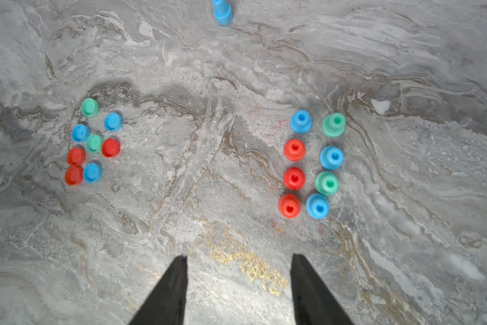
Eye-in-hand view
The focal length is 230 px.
Q1. Using the usual image convention with the origin at the top-left corner, which has a smaller row index: the green cap @ (325,179) or the round blue plastic cap @ (300,121)?
A1. the round blue plastic cap

Q2. Reading the photo row by row from the bottom, which of the green cap @ (325,179) or the round blue plastic cap @ (300,121) would you reach first?
A2. the green cap

